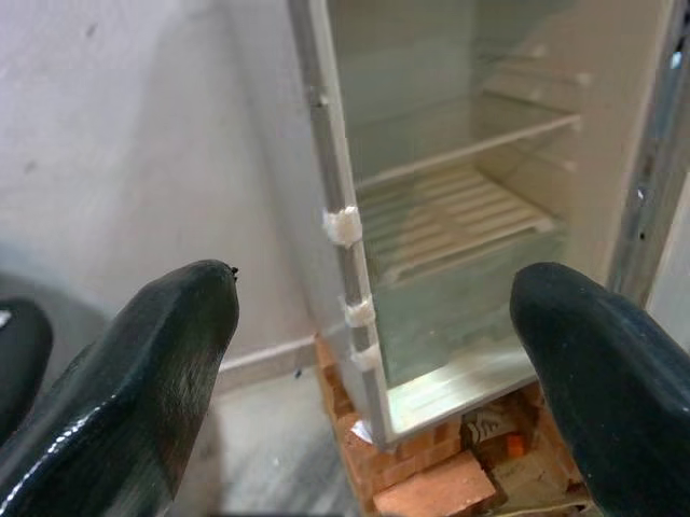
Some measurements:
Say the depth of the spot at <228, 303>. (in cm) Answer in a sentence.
The camera is separated from the spot at <228, 303> by 10 cm.
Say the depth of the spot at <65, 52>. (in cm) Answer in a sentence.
The camera is separated from the spot at <65, 52> by 67 cm.
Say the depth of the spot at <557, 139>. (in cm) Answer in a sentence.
The camera is separated from the spot at <557, 139> by 65 cm.
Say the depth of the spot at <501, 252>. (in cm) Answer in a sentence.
The camera is separated from the spot at <501, 252> by 67 cm.
